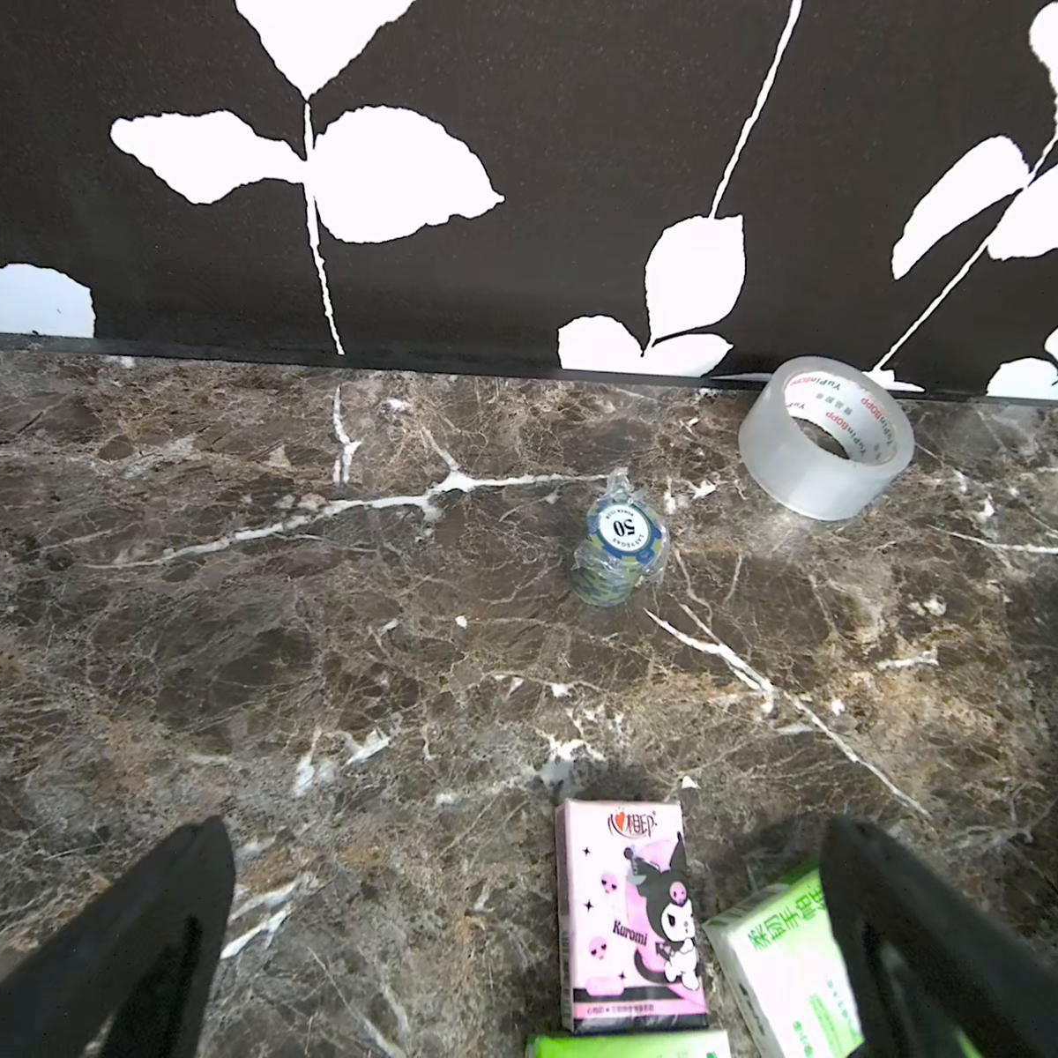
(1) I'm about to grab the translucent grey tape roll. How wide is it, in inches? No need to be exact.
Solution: 4in
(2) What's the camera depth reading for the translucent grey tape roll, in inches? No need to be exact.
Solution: 17in
